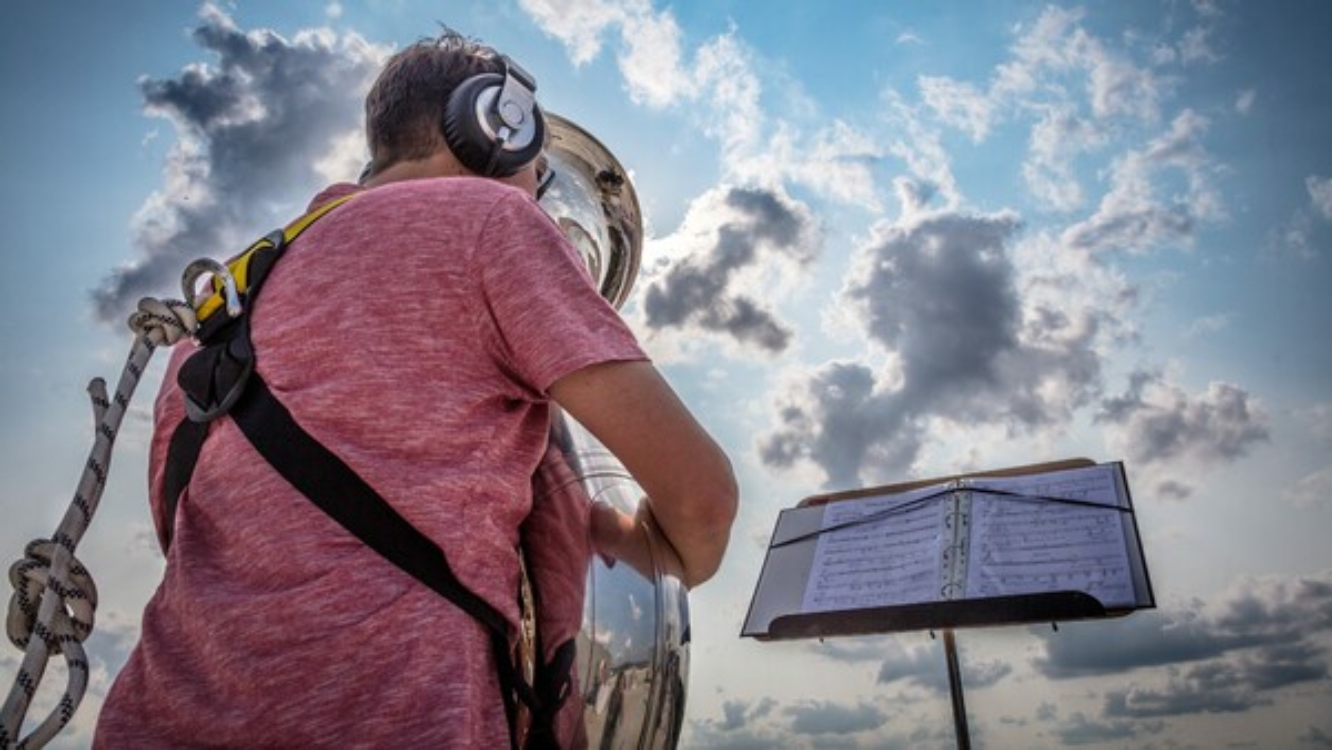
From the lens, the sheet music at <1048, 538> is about 61.6 inches away.
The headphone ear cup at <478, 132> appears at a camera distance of 47.8 inches.
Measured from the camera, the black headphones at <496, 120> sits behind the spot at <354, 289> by 9.4 inches.
